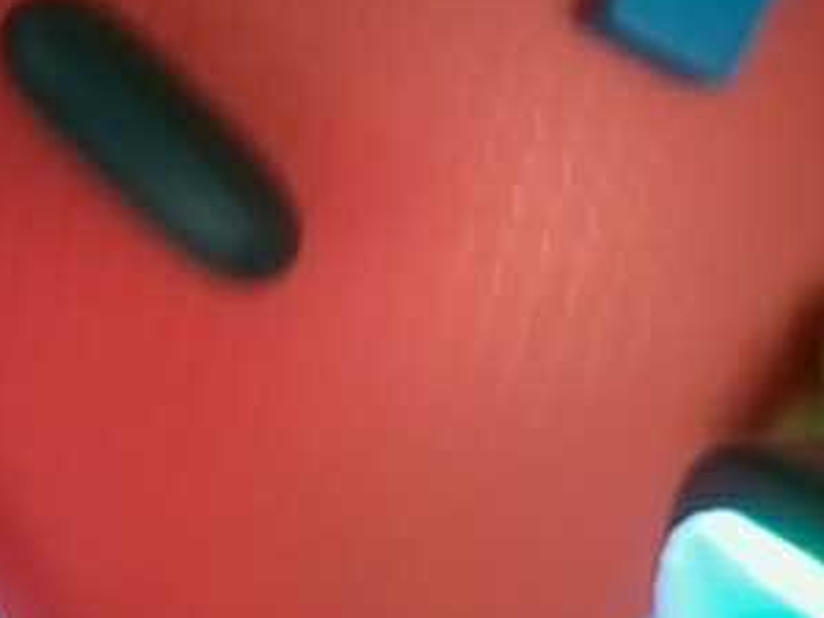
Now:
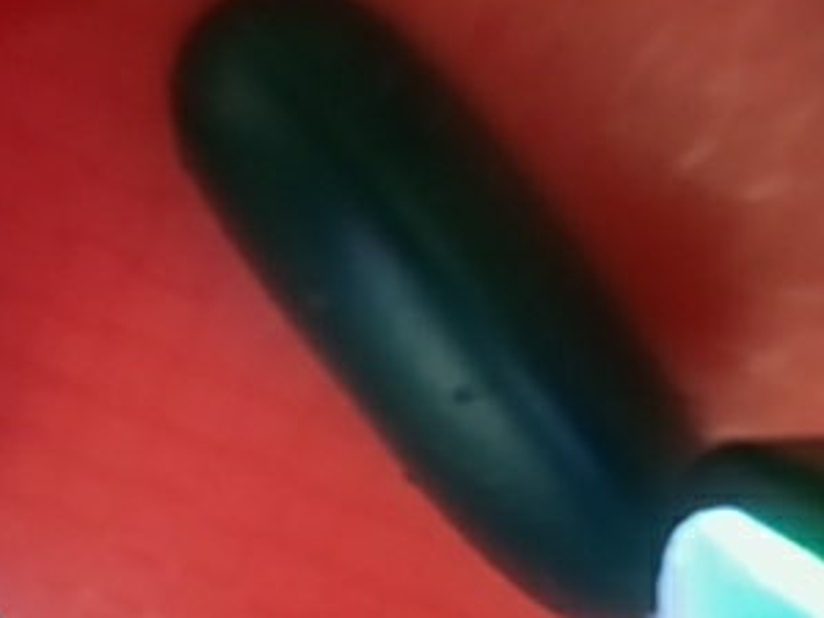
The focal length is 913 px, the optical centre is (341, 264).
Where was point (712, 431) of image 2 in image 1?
[344, 234]
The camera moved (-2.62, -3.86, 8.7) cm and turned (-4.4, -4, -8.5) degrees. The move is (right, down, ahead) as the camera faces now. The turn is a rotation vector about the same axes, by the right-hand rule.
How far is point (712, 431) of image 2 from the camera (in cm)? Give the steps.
In image 1: (344, 234)
Lens distortion: small
With the camera's turn undone = (344, 234) rotated by (4.4, 4, 8.5) degrees = (418, 169)
Shift in x = 418 - 712 = -294 px
Pixels from centre = 418 - 341 = 77 px
Depth = (focal length · move right - pixels from centre · move ahead) / shift = (913 · (-2.62) - 77 · 8.7) / (-294) = (-2392.06 - 669.9) / (-294) = -3061.96 / (-294) = 10.4 cm
